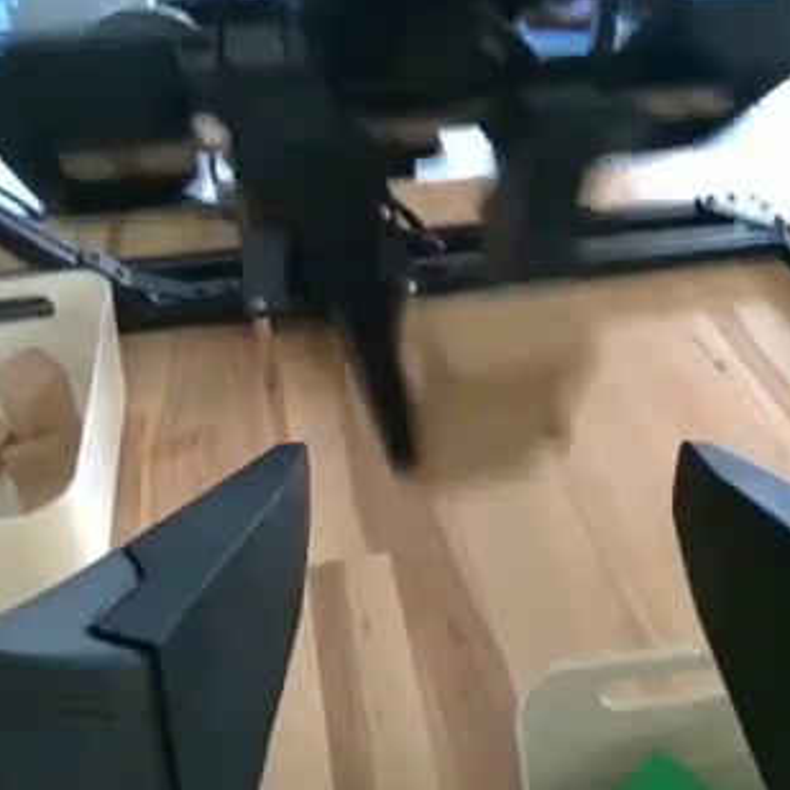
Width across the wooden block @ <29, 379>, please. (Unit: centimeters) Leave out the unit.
3.9
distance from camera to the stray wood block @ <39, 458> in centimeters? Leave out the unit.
46.3
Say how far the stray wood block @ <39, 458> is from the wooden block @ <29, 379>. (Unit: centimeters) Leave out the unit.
4.8
